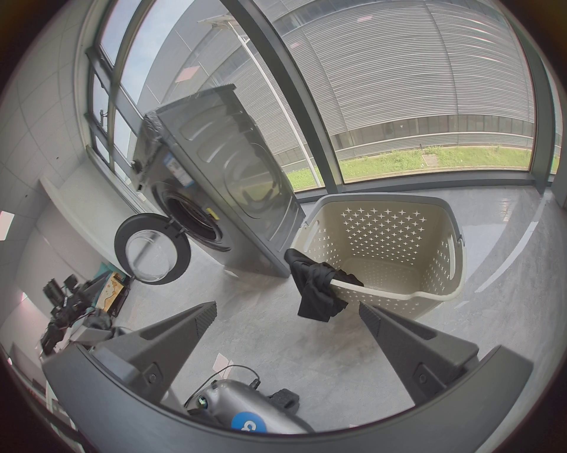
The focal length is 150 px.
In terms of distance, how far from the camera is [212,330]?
720mm

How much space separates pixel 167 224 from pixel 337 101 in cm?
106.0

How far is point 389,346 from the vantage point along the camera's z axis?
61mm

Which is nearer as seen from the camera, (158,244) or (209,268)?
(158,244)

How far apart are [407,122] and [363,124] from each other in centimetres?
22.8

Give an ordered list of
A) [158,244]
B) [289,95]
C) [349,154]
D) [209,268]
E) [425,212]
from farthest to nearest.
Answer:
[209,268] → [349,154] → [158,244] → [289,95] → [425,212]

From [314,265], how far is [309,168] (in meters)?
0.778

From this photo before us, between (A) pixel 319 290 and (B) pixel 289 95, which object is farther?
(B) pixel 289 95

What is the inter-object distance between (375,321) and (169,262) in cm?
97.7

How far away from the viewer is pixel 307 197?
1.080 metres

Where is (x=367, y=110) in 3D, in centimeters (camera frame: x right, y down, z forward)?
(39.9, -55.0, 56.3)

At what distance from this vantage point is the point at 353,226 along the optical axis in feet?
1.643

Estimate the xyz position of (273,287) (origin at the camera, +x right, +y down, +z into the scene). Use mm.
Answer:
(-53, 315, 747)

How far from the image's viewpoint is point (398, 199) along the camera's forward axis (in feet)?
1.110

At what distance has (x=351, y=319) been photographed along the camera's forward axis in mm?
480

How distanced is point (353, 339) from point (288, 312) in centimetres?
29.2

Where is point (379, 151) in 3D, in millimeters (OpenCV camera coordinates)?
(521, -410, 706)

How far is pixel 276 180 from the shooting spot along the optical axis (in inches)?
26.84

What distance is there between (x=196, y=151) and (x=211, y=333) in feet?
2.961

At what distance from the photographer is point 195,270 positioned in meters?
1.224

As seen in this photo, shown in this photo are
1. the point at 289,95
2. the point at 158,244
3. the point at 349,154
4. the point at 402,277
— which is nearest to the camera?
the point at 402,277

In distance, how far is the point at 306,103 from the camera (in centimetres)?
56.4

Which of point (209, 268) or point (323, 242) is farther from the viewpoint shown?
point (209, 268)
